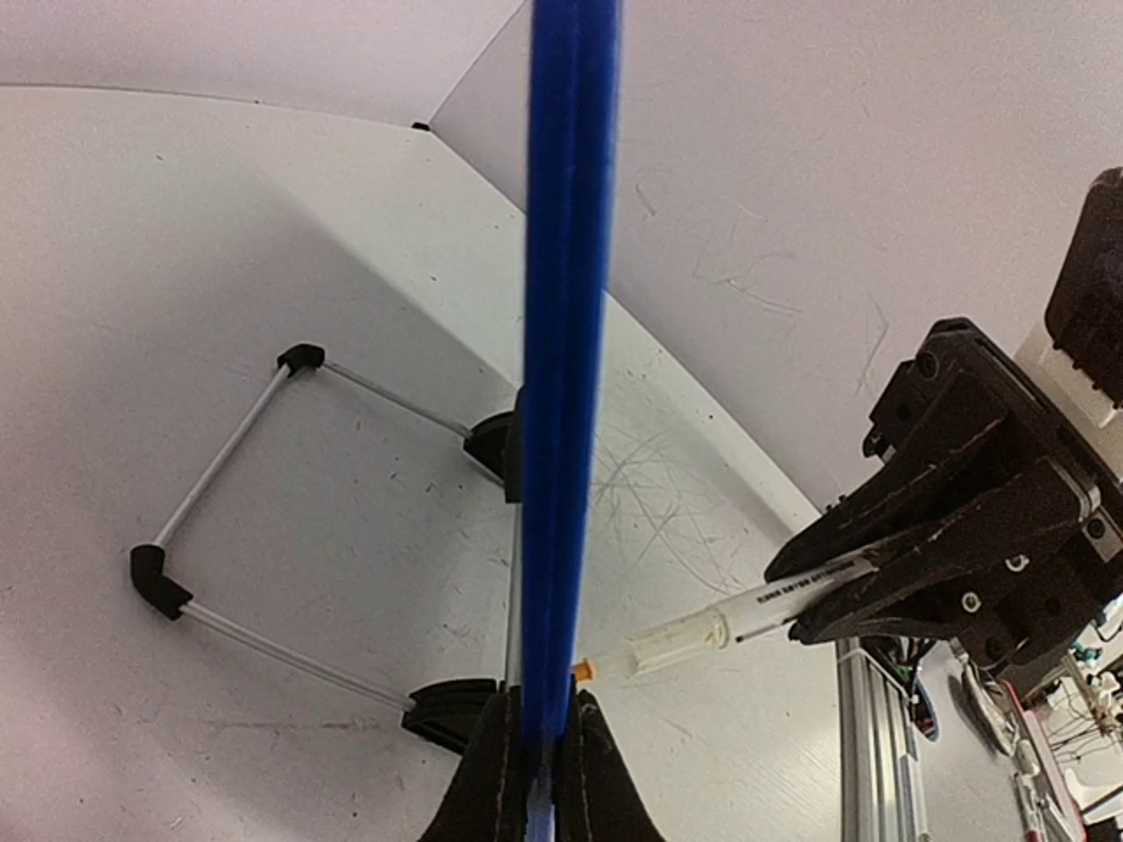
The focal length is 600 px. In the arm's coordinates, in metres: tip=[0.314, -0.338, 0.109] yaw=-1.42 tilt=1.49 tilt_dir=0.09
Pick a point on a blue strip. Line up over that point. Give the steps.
Blue strip: pixel (574, 44)
Going straight down, the gripper lands at: (329, 830)
Gap right in the image: about -0.056 m (as if seen from straight overhead; perspective puts the point's pixel right of the landing spot)
Gap up in the image: about -0.005 m (as if seen from straight overhead; perspective puts the point's pixel above the landing spot)
Image right, in the arm's axes = (cos(yaw), sin(yaw)) = (cos(-1.42), sin(-1.42)) = (0.150, -0.989)
Image up, in the arm's axes = (-sin(yaw), cos(yaw)) = (0.989, 0.150)
Move = gap right * image right + gap up * image up = -0.056 * (0.150, -0.989) + (-0.005) * (0.989, 0.150) = (-0.013, 0.055) m
Goal = tip + move = (0.314, -0.338) + (-0.013, 0.055) = (0.301, -0.283) m
Distance to move = sqrt((-0.013)^2 + 0.055^2) = 0.057 m
Lined up to begin with (within 0.02 m)? 0.057 >= 0.02, so no
